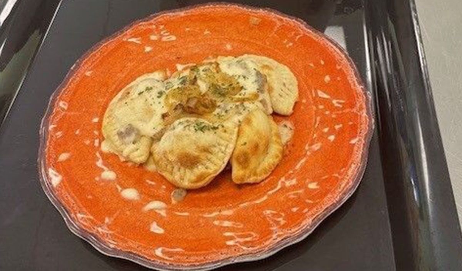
More than 2 centimetres wide: is that true of the dumpling at 136,117? -> Yep
longest dimension the food on plate at 205,120
Round it. -> The estimated length of the food on plate at 205,120 is 16 centimetres.
What depth would a depth sensor at the camera report for the food on plate at 205,120? Round it. -> Looking through the camera, the food on plate at 205,120 is about 83 centimetres away.
Tell me how far into the scene the dumpling at 136,117 sits, measured from the camera. Round it. -> The dumpling at 136,117 sits 85 centimetres from the camera.
